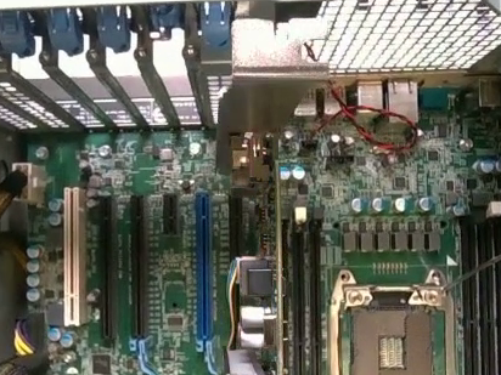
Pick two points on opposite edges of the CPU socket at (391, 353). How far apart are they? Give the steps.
Physical size ≈ 7.3 cm
Edge pixels: (337, 353), (455, 353)
Size in the image = 455 - 337 = 118 px
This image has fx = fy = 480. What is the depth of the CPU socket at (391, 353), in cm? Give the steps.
Distance from the camera = focal length · physical size / size in the image = 480 · 7.3 / 118 = 29.7 cm
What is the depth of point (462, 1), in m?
0.190
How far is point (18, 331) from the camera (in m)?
0.280
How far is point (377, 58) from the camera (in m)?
0.250
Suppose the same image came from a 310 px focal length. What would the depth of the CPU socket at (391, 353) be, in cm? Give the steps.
Distance from the camera = focal length · physical size / size in the image = 310 · 7.3 / 118 = 19.2 cm
